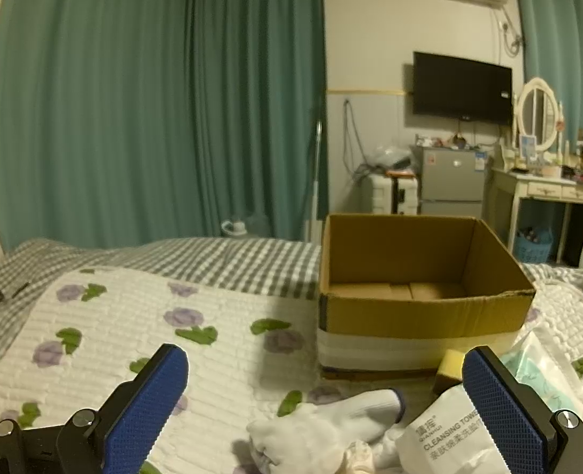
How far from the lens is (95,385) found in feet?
0.757

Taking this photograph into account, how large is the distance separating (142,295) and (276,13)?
2208 mm

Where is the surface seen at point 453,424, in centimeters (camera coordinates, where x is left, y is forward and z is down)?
(-10.9, 17.9, 12.9)

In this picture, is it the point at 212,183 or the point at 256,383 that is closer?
the point at 256,383

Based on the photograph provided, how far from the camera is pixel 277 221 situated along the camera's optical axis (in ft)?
7.532

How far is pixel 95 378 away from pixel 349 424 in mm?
226

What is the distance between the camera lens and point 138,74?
1413 millimetres

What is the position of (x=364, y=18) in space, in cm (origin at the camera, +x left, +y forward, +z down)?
(-44.2, 180.7, -146.3)

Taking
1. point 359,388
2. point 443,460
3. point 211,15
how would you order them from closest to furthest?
point 443,460 < point 359,388 < point 211,15

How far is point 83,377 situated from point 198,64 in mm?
2231

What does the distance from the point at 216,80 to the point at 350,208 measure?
128.8 centimetres

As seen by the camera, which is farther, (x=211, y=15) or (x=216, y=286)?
(x=211, y=15)

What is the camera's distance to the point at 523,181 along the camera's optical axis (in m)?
1.544

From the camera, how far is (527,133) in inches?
69.52

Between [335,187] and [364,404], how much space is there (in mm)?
1991

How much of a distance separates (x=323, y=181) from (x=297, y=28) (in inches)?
42.88

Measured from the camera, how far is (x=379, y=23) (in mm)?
1796

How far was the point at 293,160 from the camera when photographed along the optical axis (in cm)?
219.6

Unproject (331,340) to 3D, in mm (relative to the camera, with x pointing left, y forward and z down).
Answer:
(-36, 292, 95)

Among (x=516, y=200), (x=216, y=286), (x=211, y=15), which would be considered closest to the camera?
(x=216, y=286)

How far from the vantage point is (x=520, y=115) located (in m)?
1.726

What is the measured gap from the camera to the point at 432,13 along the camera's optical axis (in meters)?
1.700
